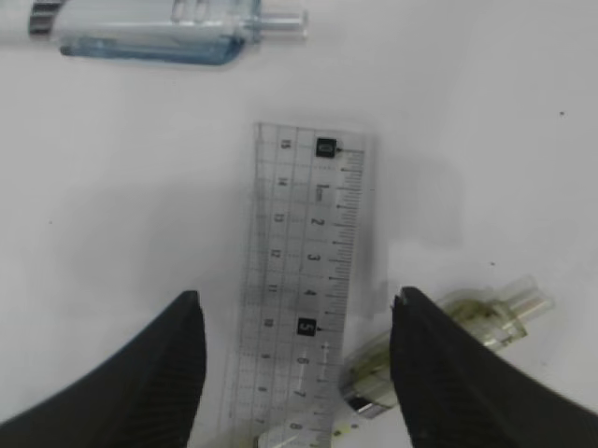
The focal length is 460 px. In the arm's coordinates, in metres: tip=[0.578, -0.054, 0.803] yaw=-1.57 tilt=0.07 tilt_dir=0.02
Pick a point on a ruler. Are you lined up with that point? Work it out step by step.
Ruler: pixel (283, 371)
Going straight down, the gripper lands at: (296, 285)
Gap right in the picture ~ -0.004 m
Gap up in the picture ~ -0.025 m
Picture right, in the arm's axes = (cos(yaw), sin(yaw)) = (cos(-1.57), sin(-1.57)) = (0.001, -1.000)
Picture up, in the arm's axes = (-sin(yaw), cos(yaw)) = (1.000, 0.001)
Move = gap right * picture right + gap up * picture up = -0.004 * (0.001, -1.000) + (-0.025) * (1.000, 0.001) = (-0.025, 0.004) m
Target = tip + move = (0.578, -0.054) + (-0.025, 0.004) = (0.553, -0.050) m
Distance to move = sqrt((-0.025)**2 + 0.004**2) = 0.025 m
Lined up (within 0.02 m)? 0.025 >= 0.02, so no
